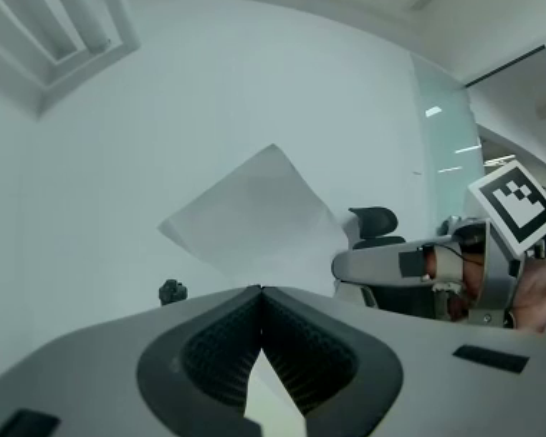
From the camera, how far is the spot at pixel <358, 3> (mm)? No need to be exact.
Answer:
1339 millimetres.
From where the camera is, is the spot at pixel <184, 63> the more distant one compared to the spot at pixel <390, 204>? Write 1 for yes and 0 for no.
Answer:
0
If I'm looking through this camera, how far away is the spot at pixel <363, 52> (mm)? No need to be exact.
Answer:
Its depth is about 1247 millimetres.
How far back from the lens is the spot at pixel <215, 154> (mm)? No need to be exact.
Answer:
Depth: 1032 millimetres.
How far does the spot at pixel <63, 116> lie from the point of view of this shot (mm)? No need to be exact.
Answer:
It's 814 millimetres away.
